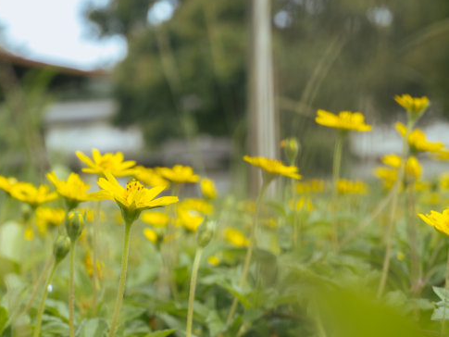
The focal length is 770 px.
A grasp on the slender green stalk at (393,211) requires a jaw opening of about 0.002 metres.
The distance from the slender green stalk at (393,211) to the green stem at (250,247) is 0.052 metres.
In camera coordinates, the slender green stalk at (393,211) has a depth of 0.269 metres.
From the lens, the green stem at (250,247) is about 0.272 metres away.
